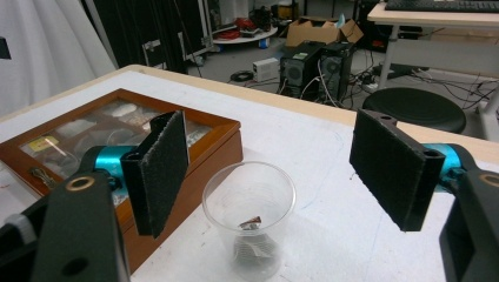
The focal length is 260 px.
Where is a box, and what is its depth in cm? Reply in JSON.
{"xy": [312, 28], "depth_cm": 237.4}
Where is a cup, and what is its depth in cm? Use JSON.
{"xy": [250, 193], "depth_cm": 22.9}
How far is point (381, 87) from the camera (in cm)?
166.8
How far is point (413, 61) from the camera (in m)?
1.527
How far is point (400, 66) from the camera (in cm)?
211.4
